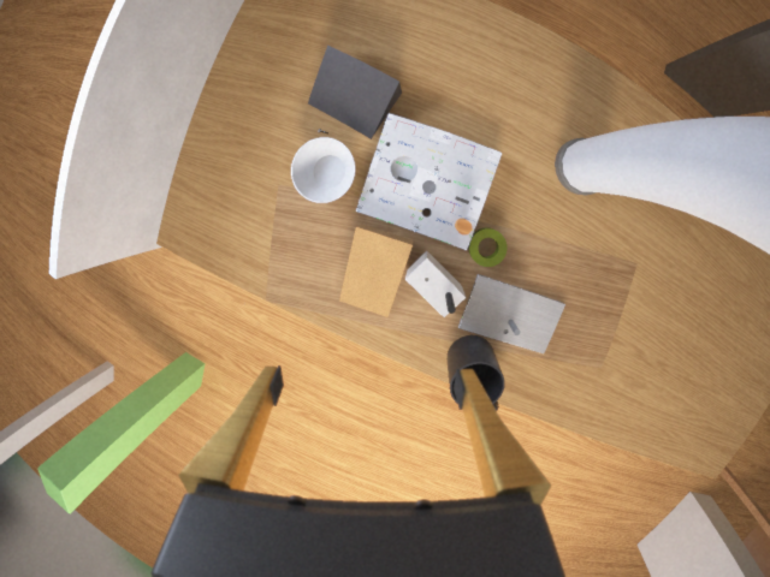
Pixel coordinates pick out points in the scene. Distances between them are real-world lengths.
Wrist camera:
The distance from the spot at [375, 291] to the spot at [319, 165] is 8.6in.
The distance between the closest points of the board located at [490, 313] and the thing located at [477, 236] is 0.6in.
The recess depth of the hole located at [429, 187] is 0.5in.
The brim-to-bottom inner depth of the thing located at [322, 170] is 1.5in.
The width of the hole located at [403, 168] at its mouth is 1.6in.
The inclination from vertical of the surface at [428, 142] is 90°.
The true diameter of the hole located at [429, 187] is 0.8in.
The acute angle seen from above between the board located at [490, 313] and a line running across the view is 16°.
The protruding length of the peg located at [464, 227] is 1.4in.
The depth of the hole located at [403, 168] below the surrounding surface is 0.4in.
